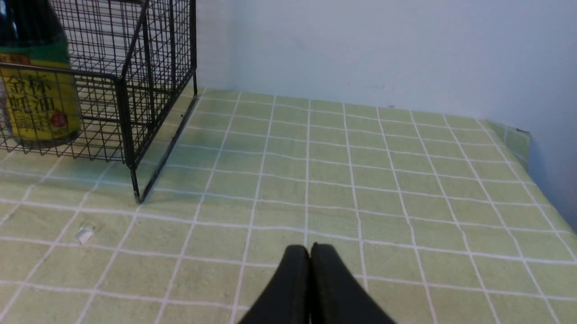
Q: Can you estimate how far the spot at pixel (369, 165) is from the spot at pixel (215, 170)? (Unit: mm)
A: 164
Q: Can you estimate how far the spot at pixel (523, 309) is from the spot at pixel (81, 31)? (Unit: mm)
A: 576
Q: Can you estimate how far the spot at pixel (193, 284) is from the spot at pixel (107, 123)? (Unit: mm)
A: 240
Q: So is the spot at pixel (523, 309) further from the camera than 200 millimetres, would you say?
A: Yes
